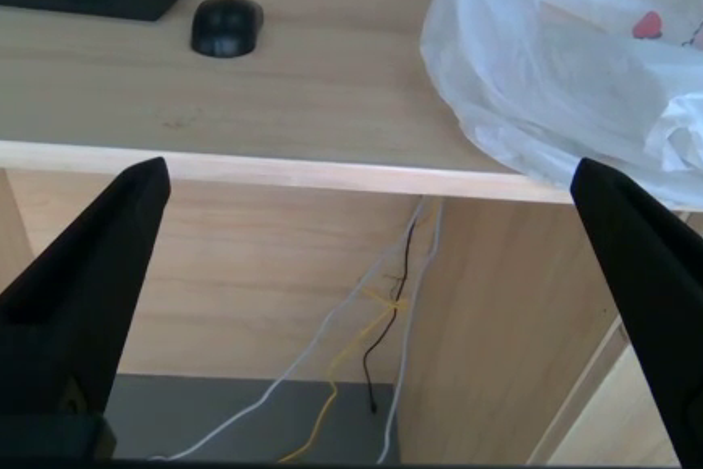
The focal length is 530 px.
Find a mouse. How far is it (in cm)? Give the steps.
Location: (230, 15)
Edge pixels: (193, 26), (260, 26)
Span in the image = 260 - 193 = 67 px
Real span ≈ 5.1 cm
Distance = focal length * real span / span in the image = 530 * 5.1 / 67 = 40.3 cm
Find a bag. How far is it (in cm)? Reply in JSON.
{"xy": [614, 55], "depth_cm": 25.0}
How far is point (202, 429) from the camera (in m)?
1.09
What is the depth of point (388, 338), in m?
1.06
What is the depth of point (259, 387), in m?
1.15
